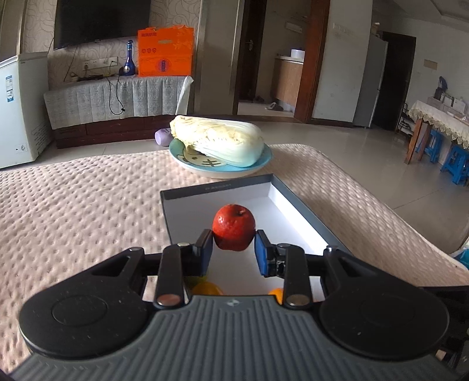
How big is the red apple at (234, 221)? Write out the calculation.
Real size ≈ 3.1 cm
Opposite edges: (231, 250), (236, 204)
Size in pixels = √((236 − 231)² + (250 − 204)²) = 46 px
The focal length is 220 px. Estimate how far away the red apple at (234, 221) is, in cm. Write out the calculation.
Distance from the camera = focal length × real size ÷ size in pixels = 220 × 3.1 ÷ 46 = 14.8 cm
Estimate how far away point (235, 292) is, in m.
0.21
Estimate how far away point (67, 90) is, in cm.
118.2
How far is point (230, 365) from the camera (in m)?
0.04
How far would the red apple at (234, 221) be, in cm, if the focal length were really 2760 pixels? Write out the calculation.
Distance from the camera = focal length × real size ÷ size in pixels = 2760 × 3.1 ÷ 46 = 186.0 cm
